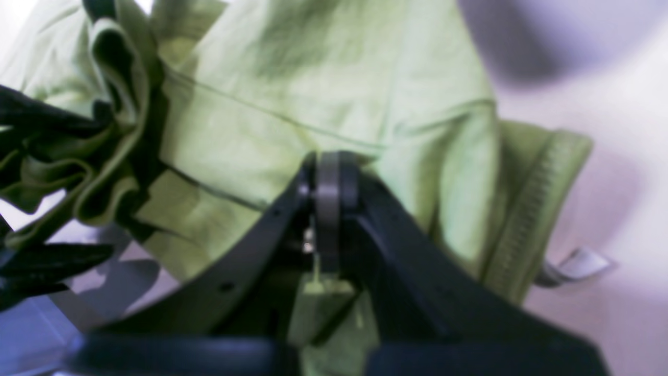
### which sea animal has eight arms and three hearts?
An octopus

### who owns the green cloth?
Can't tell from the photo

### What's the camera depth reading for the point at pixel 313,79?
12 cm.

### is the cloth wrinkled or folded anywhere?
Yes, it has folds and creases.

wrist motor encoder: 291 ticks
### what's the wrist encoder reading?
The wrist encoder reads 291 ticks.

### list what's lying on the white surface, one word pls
Fabric

### How far back from the lens is the point at pixel 574,264?
10 cm.

